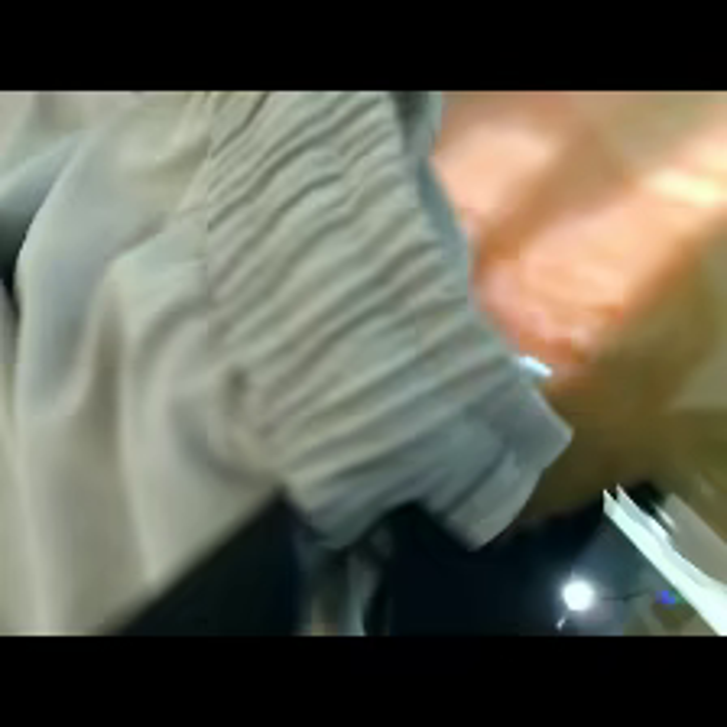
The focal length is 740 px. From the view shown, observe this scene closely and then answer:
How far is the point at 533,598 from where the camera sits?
114 millimetres
